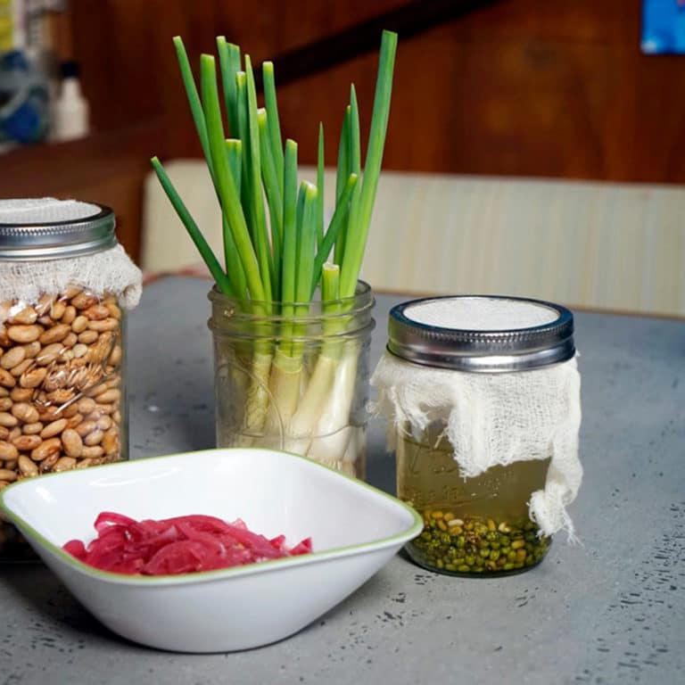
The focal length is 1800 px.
Along the camera's viewing axis, the mason jar with green onion at (284, 261) is 92 centimetres out.
Going straight from the cheesecloth cover at (12, 265) to the white ceramic bowl at (227, 497) covers 16 centimetres.
Going straight from the spot at (183, 550) to the metal jar lid ring at (481, 334) covers 18 centimetres.
The photo places the white ceramic bowl at (227, 497) at a depth of 91 centimetres.
